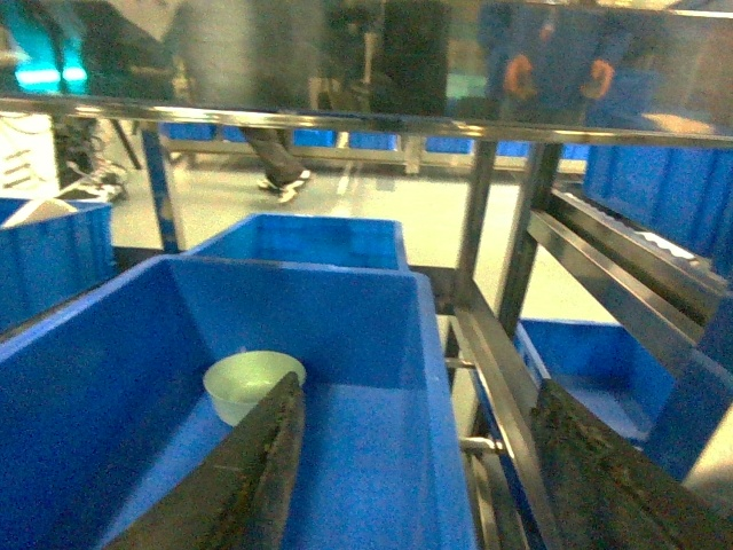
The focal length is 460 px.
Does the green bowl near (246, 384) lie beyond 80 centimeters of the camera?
nope
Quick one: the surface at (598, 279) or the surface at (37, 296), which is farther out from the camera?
the surface at (37, 296)
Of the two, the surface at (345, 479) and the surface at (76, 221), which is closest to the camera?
the surface at (345, 479)
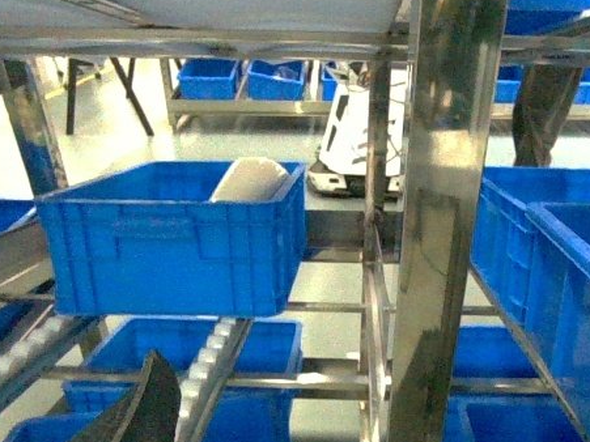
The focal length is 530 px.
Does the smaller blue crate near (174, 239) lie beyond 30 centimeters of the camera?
yep
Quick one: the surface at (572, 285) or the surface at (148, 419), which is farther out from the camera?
the surface at (572, 285)
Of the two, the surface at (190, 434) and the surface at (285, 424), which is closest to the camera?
the surface at (190, 434)
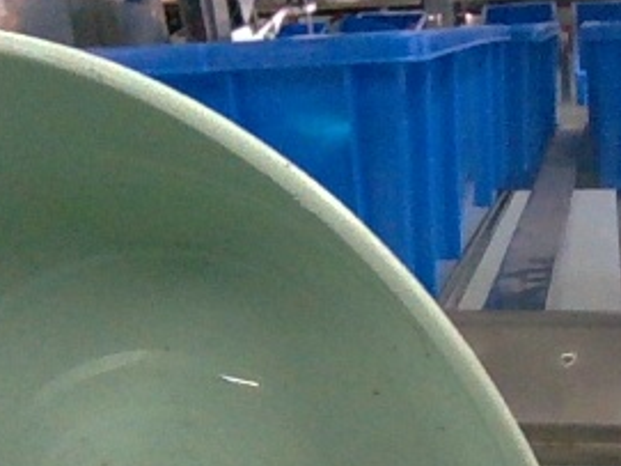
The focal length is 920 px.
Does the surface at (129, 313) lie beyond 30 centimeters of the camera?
nope
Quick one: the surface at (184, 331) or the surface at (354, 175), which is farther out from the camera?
the surface at (354, 175)
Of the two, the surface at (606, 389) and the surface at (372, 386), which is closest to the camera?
the surface at (372, 386)
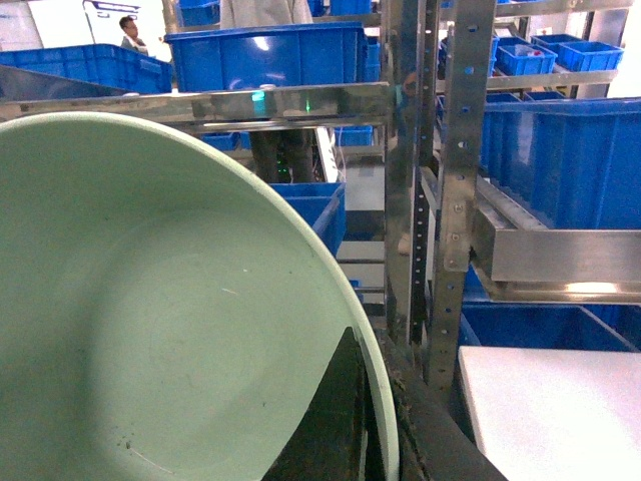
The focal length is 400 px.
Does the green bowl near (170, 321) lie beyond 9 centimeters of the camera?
yep
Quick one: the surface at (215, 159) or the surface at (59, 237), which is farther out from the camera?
the surface at (59, 237)
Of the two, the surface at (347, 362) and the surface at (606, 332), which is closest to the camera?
the surface at (347, 362)
